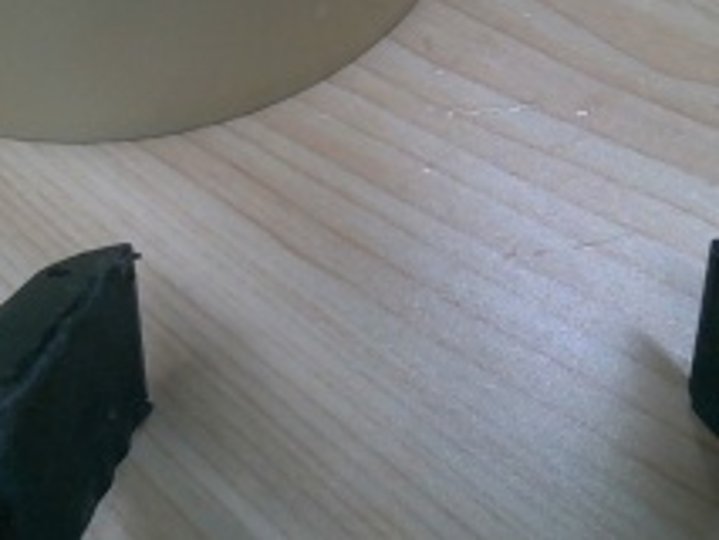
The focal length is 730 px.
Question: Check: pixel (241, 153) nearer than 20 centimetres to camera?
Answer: yep

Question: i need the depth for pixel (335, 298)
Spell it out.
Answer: eleven centimetres

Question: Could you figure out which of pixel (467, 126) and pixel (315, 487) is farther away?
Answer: pixel (467, 126)

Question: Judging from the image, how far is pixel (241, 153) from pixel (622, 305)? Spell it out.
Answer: six centimetres

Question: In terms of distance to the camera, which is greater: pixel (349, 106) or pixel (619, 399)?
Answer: pixel (349, 106)

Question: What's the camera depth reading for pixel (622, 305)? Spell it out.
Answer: eleven centimetres

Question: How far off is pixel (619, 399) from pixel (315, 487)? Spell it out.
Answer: four centimetres

